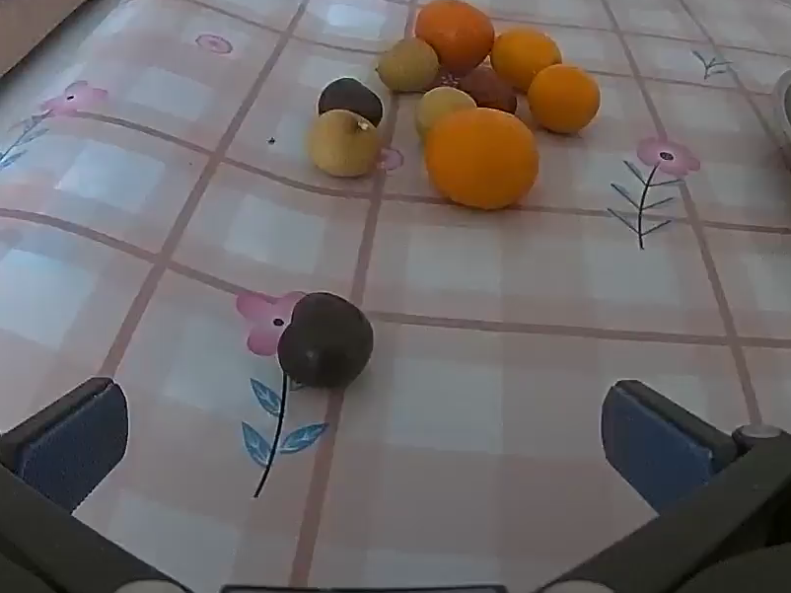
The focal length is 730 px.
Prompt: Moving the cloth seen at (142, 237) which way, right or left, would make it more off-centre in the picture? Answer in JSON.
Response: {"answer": "left"}

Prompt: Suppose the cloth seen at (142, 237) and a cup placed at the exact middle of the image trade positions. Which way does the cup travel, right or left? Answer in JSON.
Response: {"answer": "left"}

